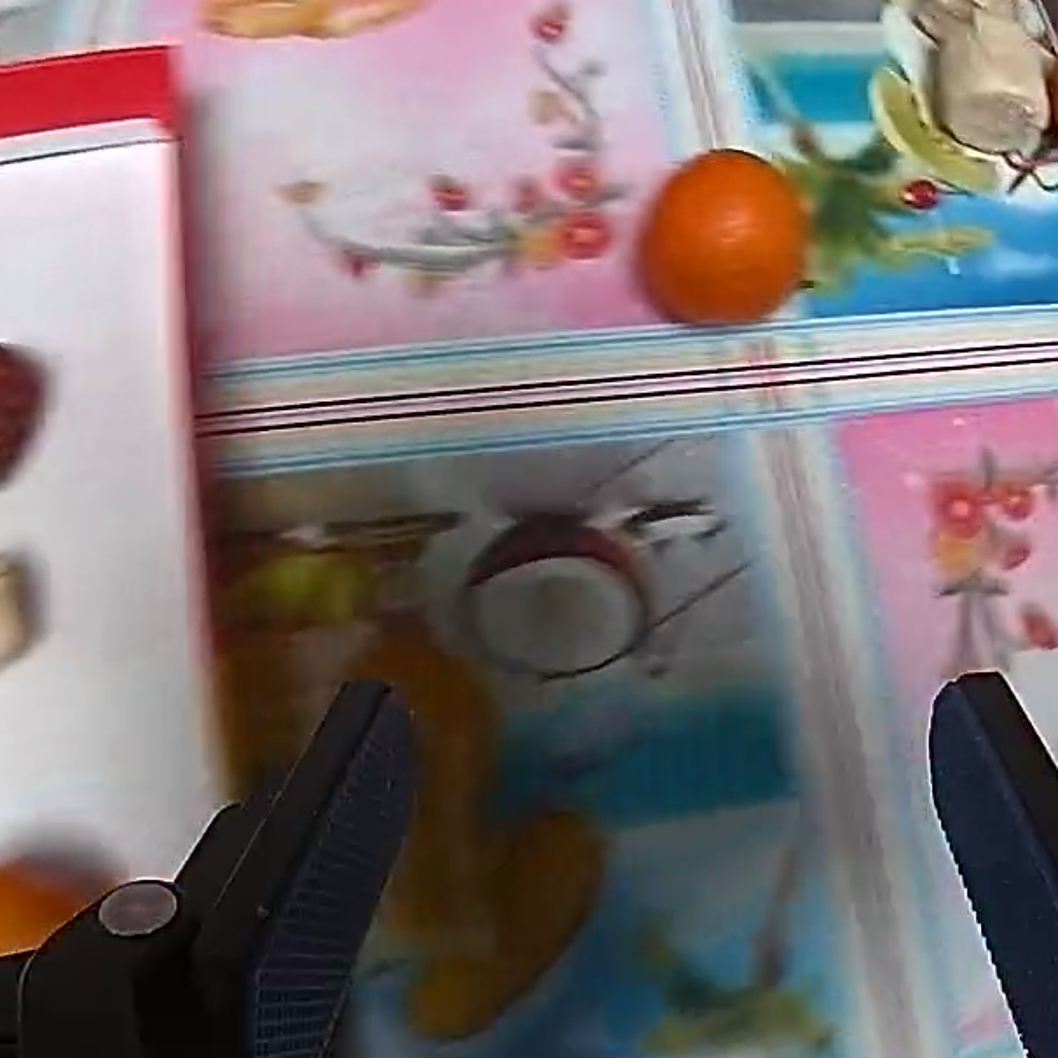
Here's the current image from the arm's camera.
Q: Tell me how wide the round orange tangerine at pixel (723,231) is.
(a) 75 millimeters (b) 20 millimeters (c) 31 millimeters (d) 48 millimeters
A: c
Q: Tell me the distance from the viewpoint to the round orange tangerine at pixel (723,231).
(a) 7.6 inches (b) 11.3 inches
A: a
